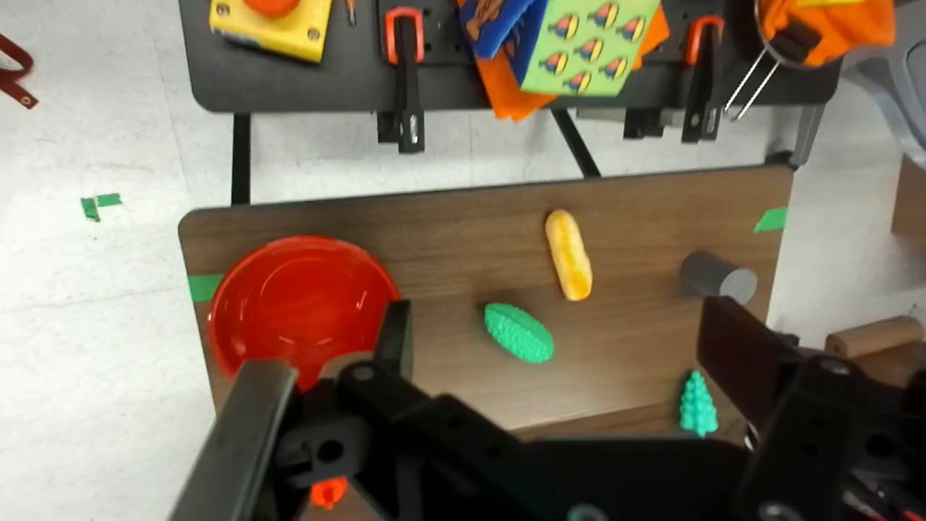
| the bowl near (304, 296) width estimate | 15.3 centimetres |
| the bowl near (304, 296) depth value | 49.0 centimetres |
